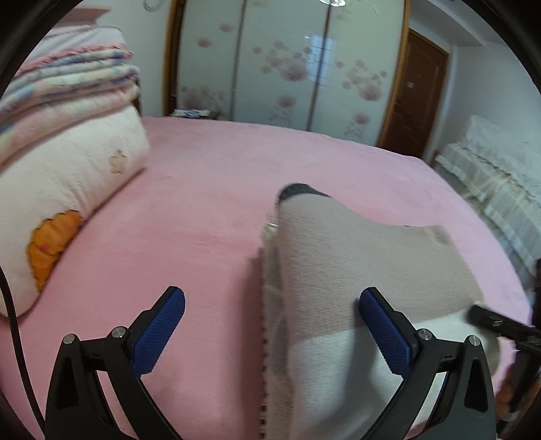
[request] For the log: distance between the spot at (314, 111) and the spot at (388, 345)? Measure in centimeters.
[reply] 195.9
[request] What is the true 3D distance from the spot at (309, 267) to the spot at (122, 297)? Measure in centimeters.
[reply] 29.8
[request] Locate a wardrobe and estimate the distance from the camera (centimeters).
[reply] (291, 64), 136.8 centimeters
